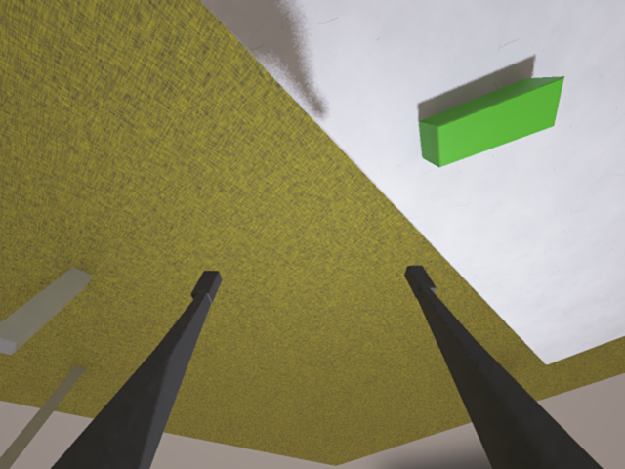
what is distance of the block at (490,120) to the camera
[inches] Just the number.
7.5
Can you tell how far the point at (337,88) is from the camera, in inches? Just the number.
8.1
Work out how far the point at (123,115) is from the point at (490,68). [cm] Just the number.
131.5
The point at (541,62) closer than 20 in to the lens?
Yes
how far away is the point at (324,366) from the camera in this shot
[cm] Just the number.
225.1
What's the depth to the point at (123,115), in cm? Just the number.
97.3
